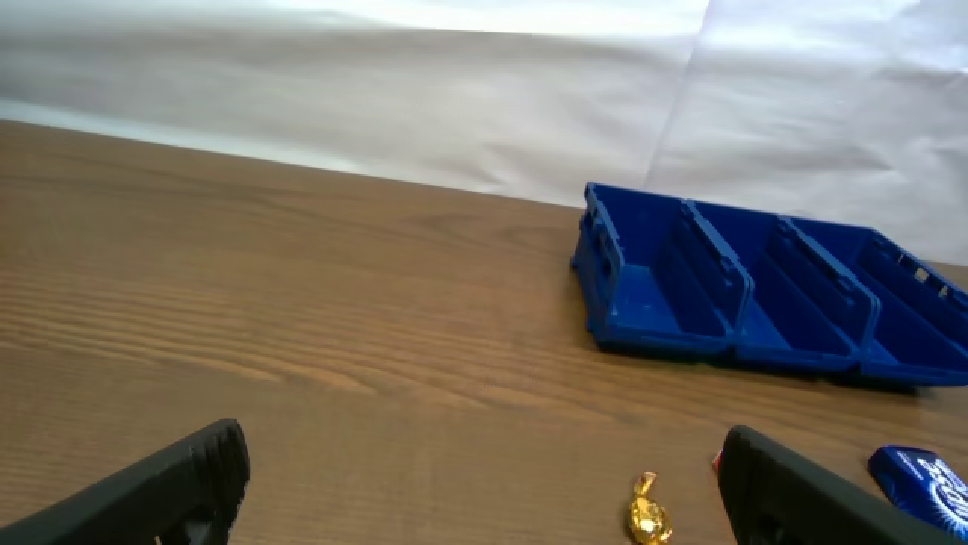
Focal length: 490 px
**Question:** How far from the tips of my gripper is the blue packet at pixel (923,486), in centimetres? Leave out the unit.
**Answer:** 34.2

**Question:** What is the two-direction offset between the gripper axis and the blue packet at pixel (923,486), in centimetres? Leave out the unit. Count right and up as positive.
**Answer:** 25.8, -16.8

